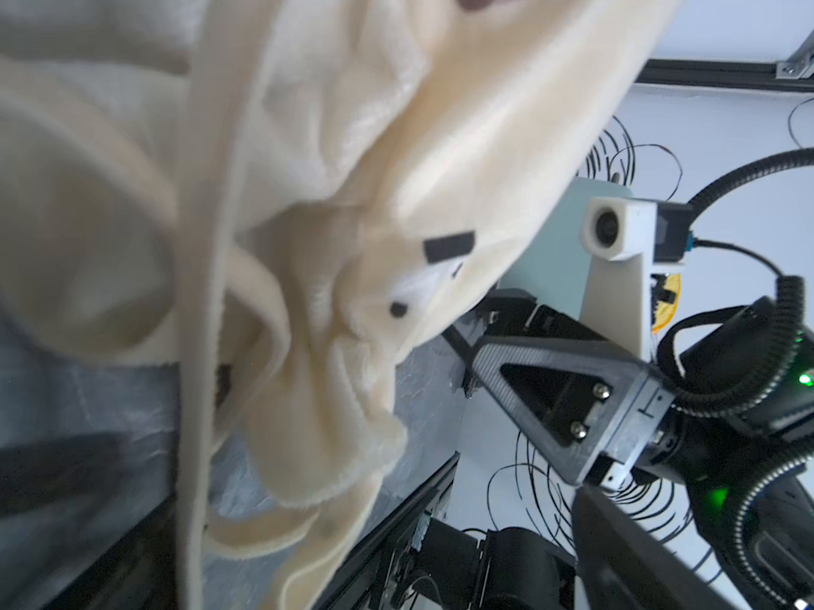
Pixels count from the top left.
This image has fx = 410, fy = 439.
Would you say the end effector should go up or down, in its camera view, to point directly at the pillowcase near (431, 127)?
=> up
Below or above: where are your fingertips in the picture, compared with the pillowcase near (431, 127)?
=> below
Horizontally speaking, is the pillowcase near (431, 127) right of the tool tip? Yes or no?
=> yes
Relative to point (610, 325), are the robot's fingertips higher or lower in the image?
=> lower
